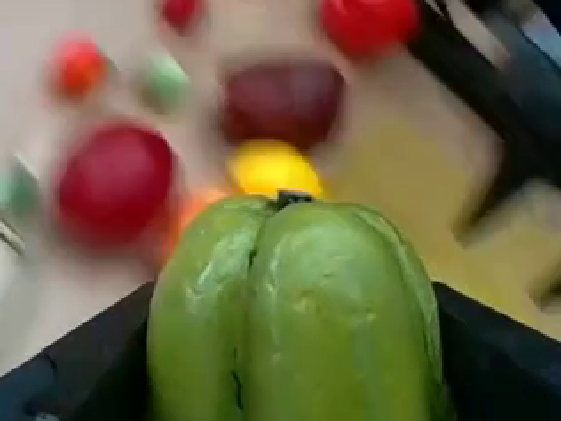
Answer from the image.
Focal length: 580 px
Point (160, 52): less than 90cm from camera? Yes
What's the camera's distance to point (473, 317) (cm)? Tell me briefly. Point (473, 317) appears at a camera distance of 9.3cm.
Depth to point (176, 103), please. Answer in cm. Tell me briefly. In this image, the depth of point (176, 103) is roughly 39.3cm.
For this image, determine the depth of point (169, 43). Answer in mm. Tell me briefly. Measured from the camera, point (169, 43) is 414mm away.
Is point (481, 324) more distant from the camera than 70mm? Yes
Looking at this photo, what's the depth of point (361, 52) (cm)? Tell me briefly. From the viewpoint of this photo, point (361, 52) is 52.7cm away.
